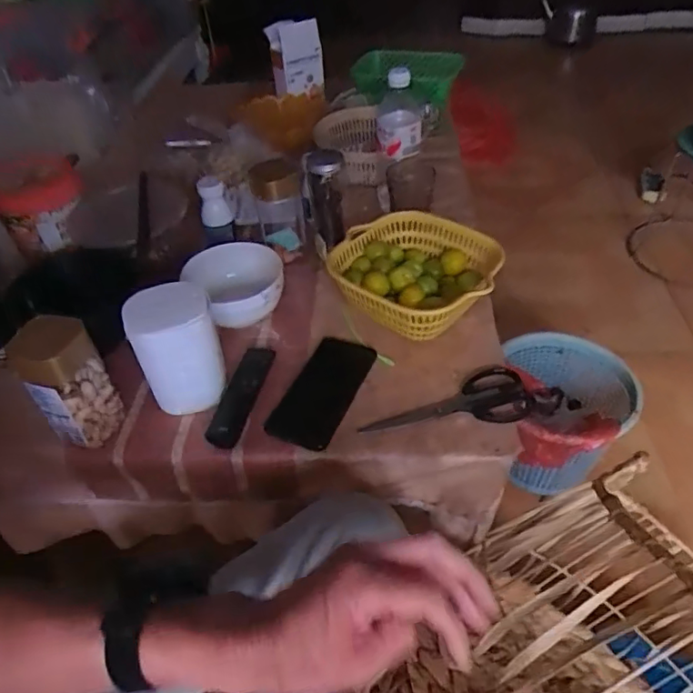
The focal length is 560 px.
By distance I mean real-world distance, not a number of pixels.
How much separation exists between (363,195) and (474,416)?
1.680 feet

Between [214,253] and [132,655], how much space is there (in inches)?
21.18

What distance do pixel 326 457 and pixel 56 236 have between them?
56.6cm

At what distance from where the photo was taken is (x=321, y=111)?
122.0cm

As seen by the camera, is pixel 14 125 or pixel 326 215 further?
pixel 14 125

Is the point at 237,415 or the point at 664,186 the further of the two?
the point at 664,186

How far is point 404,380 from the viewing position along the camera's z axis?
69.0 cm

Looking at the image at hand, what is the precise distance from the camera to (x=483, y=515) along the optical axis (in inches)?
25.01

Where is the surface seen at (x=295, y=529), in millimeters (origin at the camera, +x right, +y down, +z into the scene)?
(-47, 169, 513)

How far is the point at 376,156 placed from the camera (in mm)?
949

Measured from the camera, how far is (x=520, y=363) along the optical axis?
1.036m

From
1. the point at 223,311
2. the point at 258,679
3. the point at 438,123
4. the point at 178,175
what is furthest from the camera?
the point at 438,123

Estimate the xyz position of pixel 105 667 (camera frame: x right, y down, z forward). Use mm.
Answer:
(-149, 198, 345)

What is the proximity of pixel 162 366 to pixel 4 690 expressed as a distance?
1.035 feet

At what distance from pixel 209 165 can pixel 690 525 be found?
106.3 centimetres

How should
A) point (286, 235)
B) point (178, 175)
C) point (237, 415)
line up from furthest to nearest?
point (178, 175) > point (286, 235) > point (237, 415)

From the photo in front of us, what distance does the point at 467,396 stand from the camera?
64.4cm

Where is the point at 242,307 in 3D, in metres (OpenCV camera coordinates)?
(-0.133, -0.050, 0.714)

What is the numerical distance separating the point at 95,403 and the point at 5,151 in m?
0.865

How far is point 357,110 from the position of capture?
3.426 ft

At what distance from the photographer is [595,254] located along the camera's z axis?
1521 millimetres

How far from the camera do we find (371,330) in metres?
0.749

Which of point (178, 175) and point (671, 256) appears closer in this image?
point (178, 175)
